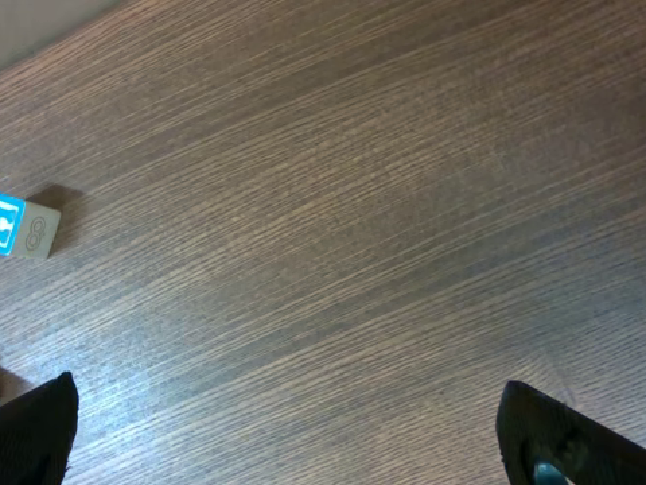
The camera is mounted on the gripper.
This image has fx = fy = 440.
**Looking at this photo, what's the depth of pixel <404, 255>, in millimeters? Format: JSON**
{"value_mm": 230}

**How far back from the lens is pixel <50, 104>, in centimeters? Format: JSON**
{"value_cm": 25.3}

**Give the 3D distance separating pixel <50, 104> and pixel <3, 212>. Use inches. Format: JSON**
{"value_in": 3.1}

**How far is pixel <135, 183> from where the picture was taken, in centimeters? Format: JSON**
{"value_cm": 24.4}

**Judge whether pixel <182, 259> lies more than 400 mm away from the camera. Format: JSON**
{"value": false}

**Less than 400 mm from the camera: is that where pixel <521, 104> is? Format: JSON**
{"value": true}

